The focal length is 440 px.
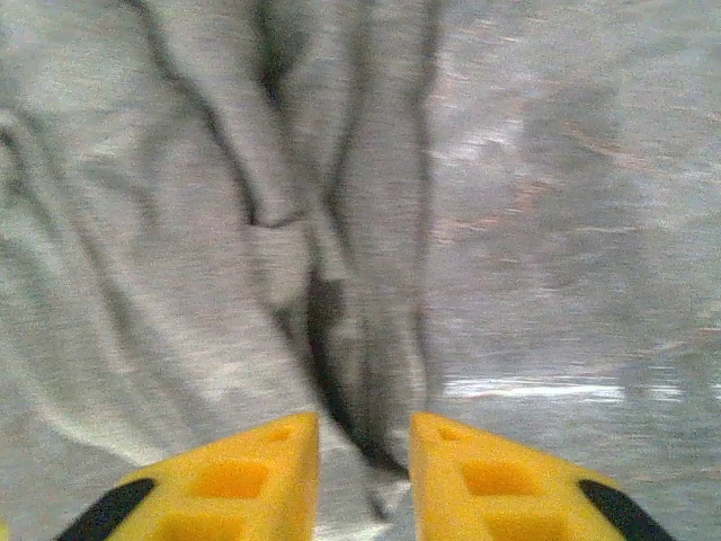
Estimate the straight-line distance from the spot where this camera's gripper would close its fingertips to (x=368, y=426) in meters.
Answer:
0.11

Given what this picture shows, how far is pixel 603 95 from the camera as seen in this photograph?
13.4 cm

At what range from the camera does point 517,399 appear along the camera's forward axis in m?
0.17

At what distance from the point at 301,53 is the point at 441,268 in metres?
0.10

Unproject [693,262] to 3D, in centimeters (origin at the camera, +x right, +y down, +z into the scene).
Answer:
(10.3, -0.1, 13.7)

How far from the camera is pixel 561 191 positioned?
0.15 meters

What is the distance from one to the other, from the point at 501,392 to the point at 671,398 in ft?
0.19

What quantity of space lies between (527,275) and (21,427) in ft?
1.29

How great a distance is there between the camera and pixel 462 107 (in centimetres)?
15.0

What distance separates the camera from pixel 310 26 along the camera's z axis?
162 mm

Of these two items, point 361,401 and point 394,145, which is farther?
point 361,401

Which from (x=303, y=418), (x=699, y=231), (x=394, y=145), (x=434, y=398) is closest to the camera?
(x=303, y=418)

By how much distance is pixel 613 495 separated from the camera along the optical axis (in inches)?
2.36

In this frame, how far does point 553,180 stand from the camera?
146 mm

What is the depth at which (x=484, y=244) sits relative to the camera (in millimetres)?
160

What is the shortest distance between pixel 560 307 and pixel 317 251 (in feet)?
0.32

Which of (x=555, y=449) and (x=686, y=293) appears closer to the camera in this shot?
(x=686, y=293)

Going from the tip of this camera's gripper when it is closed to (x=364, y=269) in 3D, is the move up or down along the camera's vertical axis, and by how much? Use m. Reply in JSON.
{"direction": "up", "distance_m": 0.034}

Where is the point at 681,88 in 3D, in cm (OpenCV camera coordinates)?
(9.1, -5.1, 12.6)

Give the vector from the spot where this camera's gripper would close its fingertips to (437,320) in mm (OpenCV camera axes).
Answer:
(29, -14, 83)

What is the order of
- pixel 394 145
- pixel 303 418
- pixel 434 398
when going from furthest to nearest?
pixel 434 398, pixel 394 145, pixel 303 418

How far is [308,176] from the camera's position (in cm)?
17.4

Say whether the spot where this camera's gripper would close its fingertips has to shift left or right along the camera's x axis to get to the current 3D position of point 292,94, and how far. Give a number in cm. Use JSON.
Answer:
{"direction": "left", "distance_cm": 2.9}

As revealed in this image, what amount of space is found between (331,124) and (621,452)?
0.541 ft

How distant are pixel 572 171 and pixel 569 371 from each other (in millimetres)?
72

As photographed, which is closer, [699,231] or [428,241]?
[699,231]

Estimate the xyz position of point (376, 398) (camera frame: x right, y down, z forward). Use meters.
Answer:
(0.005, 0.058, 0.196)
